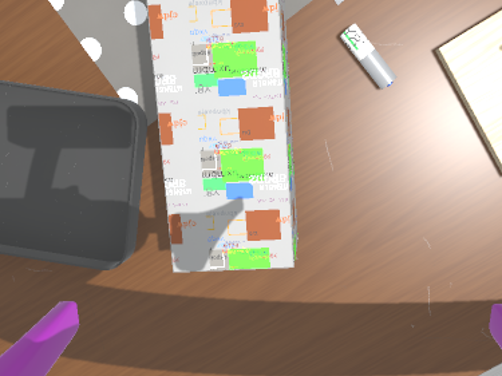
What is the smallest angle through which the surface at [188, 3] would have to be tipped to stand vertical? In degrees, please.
90 deg

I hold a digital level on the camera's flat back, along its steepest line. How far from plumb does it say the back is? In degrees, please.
80 deg

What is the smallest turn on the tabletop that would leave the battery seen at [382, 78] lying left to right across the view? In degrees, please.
50 deg

